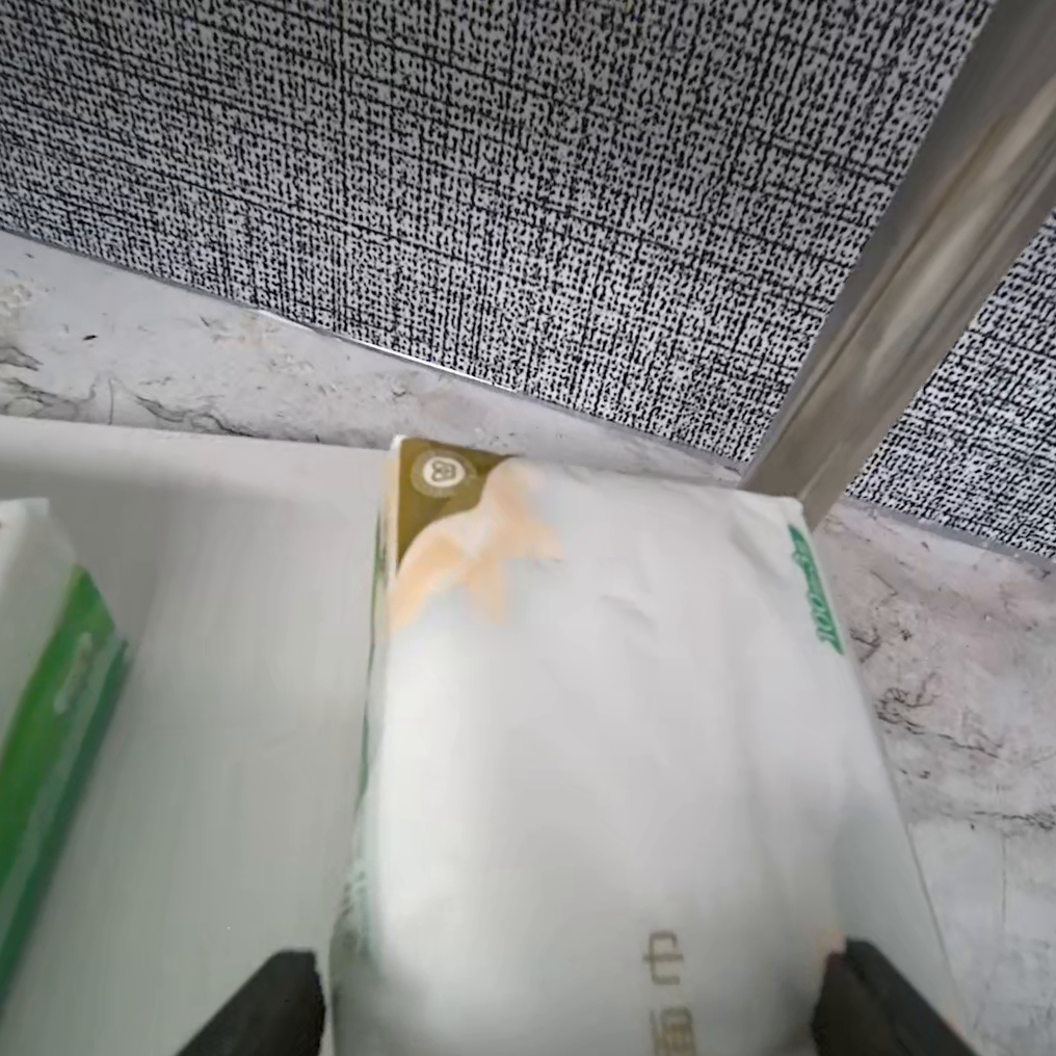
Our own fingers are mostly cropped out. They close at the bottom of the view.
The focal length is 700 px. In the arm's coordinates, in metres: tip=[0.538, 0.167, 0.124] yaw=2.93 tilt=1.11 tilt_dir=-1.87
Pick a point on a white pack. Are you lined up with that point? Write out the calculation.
White pack: pixel (603, 691)
Spot straight below the gripper: (574, 996)
Offset right in the image: about 0.001 m
Offset up in the image: about 0.037 m
Image right, in the arm's axes = (cos(yaw), sin(yaw)) = (cos(2.93), sin(2.93)) = (-0.978, 0.210)
Image up, in the arm's axes = (-sin(yaw), cos(yaw)) = (-0.210, -0.978)
Move = offset right * image right + offset up * image up = 0.001 * (-0.978, 0.210) + 0.037 * (-0.210, -0.978) = (-0.009, -0.036) m
Goal = tip + move = (0.538, 0.167) + (-0.009, -0.036) = (0.529, 0.131) m
Distance to move = sqrt((-0.009)^2 + (-0.036)^2) = 0.037 m
Lined up (within 0.02 m)? 0.037 >= 0.02, so no
